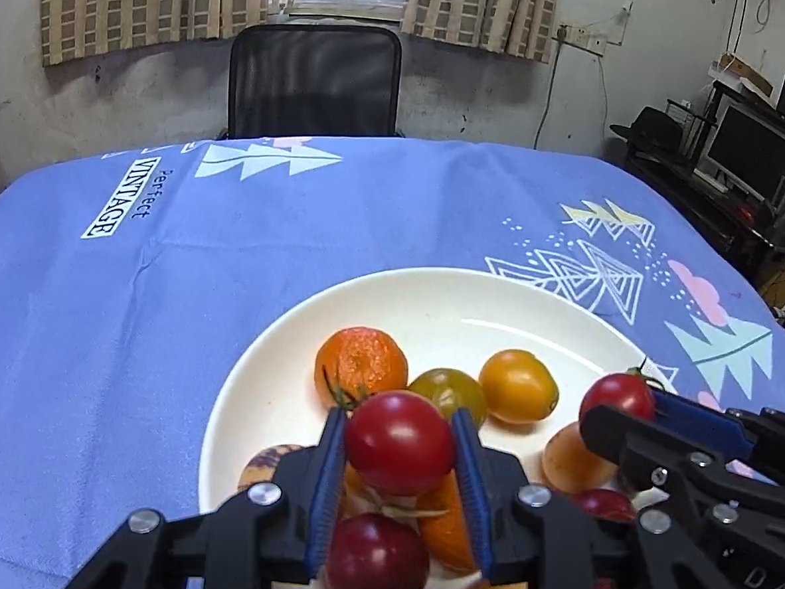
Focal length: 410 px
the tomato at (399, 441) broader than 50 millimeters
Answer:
no
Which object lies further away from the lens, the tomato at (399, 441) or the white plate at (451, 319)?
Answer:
white plate
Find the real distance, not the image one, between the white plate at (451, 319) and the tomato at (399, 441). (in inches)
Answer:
6.1
